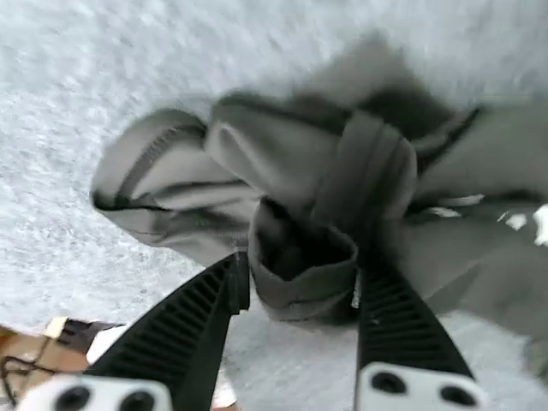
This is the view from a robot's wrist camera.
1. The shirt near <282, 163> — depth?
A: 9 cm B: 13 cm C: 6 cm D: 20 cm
B: 13 cm
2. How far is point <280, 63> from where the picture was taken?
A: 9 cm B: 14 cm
B: 14 cm
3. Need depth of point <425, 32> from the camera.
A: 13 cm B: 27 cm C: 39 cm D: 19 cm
A: 13 cm
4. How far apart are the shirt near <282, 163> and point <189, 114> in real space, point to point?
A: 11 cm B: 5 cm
B: 5 cm
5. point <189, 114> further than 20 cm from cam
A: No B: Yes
A: No
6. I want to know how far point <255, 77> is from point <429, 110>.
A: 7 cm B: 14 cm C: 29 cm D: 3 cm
A: 7 cm
